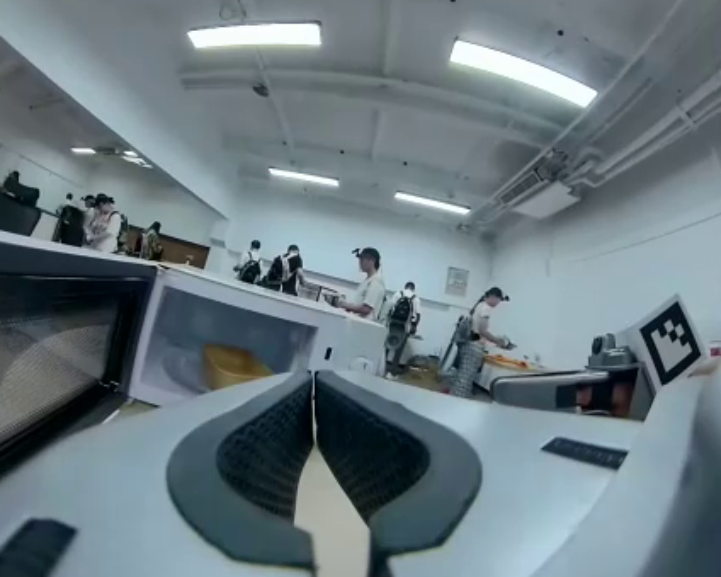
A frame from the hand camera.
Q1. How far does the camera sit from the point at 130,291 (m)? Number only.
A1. 0.259

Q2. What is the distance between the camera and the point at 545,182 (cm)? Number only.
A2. 302.0

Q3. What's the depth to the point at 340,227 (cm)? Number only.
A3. 509.9

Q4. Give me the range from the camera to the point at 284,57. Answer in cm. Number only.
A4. 210.8

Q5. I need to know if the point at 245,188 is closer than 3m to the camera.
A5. Nope.

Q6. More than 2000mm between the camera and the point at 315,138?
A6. Yep.

